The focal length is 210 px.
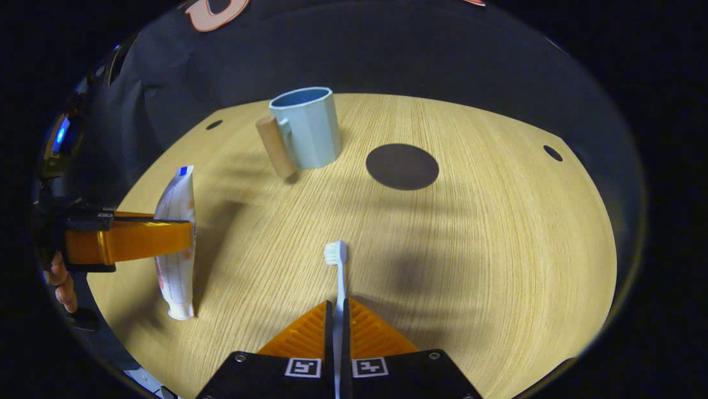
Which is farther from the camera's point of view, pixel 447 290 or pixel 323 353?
pixel 447 290

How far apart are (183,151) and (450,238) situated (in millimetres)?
586

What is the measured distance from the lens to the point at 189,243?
12.9 cm

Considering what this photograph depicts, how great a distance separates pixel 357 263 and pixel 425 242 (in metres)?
0.067

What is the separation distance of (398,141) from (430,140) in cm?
5.1

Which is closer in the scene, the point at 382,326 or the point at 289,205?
the point at 382,326

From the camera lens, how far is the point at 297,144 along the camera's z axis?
0.746 ft

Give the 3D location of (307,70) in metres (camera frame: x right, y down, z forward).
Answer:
(-0.103, -0.369, 0.411)

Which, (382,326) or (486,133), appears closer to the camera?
(382,326)

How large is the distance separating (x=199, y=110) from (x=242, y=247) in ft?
1.995

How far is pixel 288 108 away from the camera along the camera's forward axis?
7.42 inches

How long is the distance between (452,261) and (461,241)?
2.5 cm

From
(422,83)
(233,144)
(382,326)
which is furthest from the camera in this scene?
(422,83)

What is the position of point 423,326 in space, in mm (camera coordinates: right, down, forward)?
(58, 109, 127)

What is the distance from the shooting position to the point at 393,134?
30.5 cm

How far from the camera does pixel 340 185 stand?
0.775 ft

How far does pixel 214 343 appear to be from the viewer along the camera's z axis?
0.369ft

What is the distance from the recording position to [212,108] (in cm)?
51.5

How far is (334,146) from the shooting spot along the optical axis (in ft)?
0.831

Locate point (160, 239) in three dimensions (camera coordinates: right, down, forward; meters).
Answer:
(-0.139, 0.029, 0.097)

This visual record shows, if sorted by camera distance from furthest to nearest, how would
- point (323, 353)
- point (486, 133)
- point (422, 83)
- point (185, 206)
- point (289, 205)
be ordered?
1. point (422, 83)
2. point (486, 133)
3. point (289, 205)
4. point (185, 206)
5. point (323, 353)

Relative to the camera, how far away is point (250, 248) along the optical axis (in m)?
0.186

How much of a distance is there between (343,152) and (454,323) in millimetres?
260
